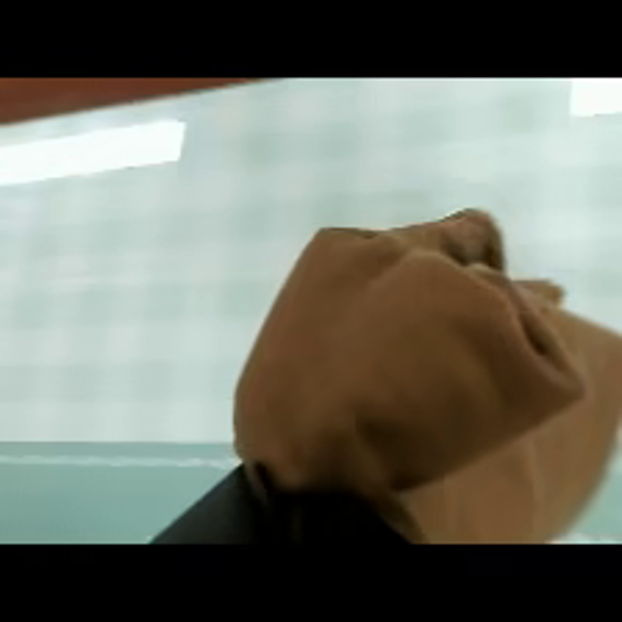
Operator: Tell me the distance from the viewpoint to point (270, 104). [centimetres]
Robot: 63.0
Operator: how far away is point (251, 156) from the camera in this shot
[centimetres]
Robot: 62.3
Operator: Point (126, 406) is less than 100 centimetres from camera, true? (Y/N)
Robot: Y.
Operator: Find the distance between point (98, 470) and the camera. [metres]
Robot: 0.600
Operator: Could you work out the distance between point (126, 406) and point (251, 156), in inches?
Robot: 10.7
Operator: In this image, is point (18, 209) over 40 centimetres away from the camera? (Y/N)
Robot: Y.
